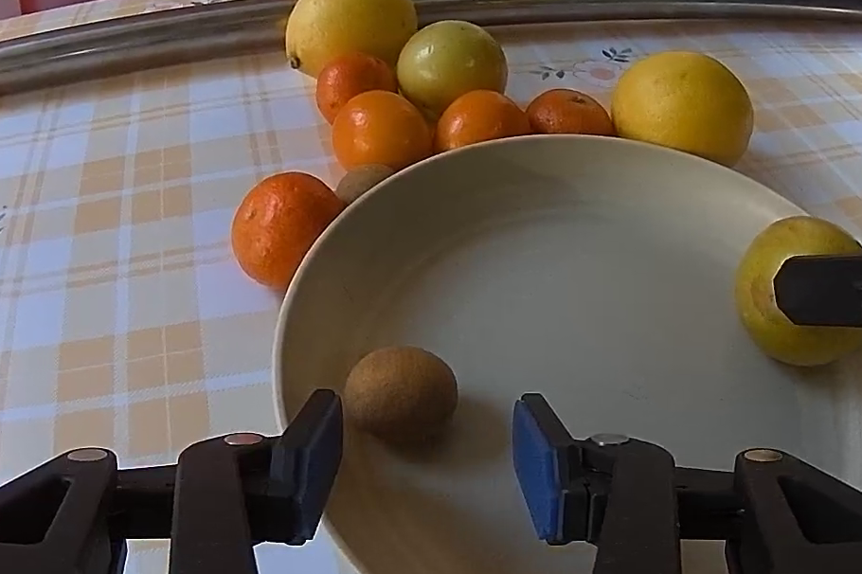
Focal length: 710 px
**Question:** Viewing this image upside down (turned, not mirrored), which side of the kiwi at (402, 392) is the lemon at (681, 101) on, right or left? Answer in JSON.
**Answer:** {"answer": "left"}

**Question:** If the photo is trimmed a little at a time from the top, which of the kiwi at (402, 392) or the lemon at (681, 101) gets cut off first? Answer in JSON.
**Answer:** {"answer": "the lemon"}

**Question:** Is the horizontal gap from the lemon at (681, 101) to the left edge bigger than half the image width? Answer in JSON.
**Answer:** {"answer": "yes"}

